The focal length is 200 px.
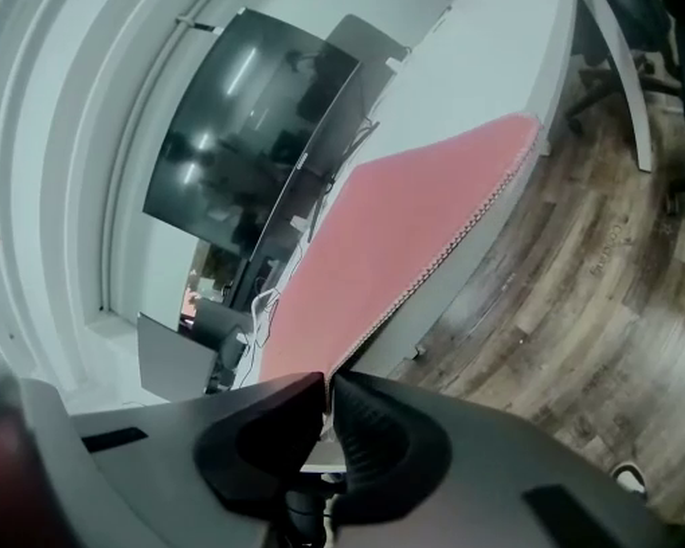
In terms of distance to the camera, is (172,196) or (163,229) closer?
(172,196)

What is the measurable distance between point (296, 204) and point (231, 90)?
1.233 ft

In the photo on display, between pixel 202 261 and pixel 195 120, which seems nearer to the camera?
pixel 195 120

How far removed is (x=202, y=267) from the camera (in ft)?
4.245

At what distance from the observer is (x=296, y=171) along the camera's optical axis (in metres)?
0.482

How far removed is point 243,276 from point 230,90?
3.047 ft

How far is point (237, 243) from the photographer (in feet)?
1.739

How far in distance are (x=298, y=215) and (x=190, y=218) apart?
13.11 inches

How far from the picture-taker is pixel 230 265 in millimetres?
1315

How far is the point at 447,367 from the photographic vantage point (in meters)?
0.799

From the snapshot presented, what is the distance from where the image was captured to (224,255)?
4.165ft

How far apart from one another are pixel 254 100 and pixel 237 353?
0.988 metres

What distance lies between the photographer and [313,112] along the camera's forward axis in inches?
16.79

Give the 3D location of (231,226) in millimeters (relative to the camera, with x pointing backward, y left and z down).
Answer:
(-506, 302, -131)

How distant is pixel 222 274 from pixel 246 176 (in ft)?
3.706

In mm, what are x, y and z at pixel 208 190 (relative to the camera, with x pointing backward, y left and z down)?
(-450, 348, -221)

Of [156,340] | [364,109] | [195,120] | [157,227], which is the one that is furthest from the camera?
[157,227]

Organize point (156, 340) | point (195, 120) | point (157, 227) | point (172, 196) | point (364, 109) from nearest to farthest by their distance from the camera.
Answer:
1. point (195, 120)
2. point (172, 196)
3. point (364, 109)
4. point (156, 340)
5. point (157, 227)

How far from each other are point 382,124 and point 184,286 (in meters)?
1.208

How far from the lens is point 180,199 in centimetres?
43.8

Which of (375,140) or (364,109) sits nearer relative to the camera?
(375,140)

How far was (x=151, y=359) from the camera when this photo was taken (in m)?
0.691

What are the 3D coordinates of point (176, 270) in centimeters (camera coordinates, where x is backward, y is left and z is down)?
(-92.4, 90.8, -1.5)
